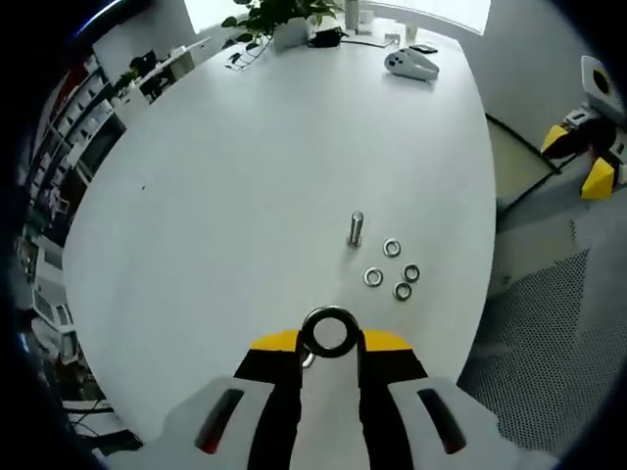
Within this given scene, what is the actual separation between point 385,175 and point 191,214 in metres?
0.28

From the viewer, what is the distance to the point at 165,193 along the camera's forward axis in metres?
0.28

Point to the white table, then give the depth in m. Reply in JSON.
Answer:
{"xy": [245, 196], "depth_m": 0.256}

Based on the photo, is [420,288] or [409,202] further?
[409,202]

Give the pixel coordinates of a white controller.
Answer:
(411, 65)

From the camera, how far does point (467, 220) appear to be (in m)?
0.22

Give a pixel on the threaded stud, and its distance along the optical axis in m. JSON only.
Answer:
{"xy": [356, 228], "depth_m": 0.181}

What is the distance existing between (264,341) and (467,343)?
0.713 ft

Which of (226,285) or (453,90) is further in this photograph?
(453,90)

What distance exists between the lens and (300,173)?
262 mm

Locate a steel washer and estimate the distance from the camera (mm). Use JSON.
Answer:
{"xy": [329, 312], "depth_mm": 131}

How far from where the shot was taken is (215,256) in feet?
0.75

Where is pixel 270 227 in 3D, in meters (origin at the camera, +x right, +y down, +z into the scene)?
(-0.065, -0.014, 0.236)

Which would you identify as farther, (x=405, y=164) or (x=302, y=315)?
(x=405, y=164)

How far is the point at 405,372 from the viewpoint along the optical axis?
0.06 m

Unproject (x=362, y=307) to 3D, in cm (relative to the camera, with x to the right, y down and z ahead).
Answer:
(3.7, 6.9, 19.8)

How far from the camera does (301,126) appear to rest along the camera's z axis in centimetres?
29.9

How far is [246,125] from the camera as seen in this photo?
0.32 m

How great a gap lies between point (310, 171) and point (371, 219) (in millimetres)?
103

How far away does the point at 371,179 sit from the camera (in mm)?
251

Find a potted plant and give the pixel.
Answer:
(280,15)

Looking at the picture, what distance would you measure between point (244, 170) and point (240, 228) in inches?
3.67
